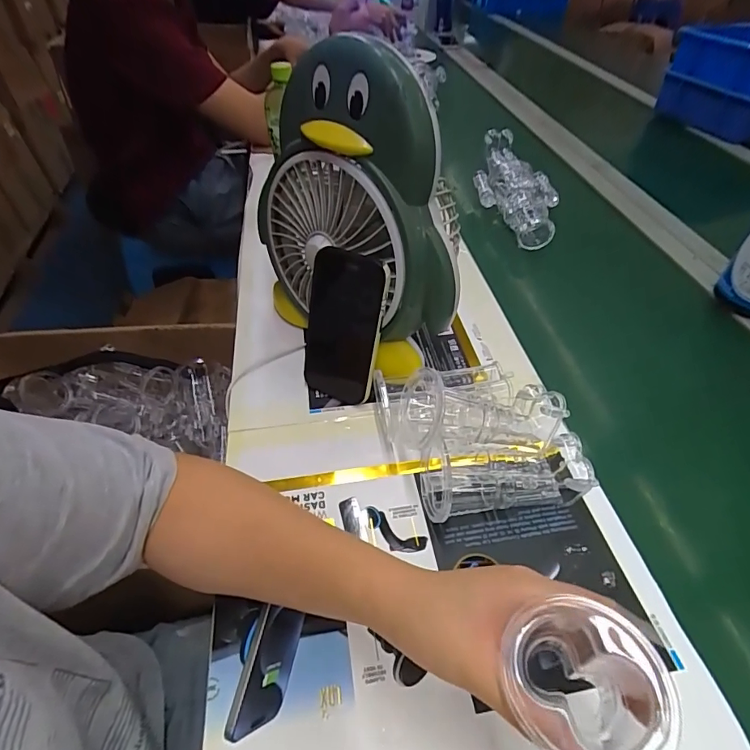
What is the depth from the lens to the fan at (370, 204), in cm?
46.0
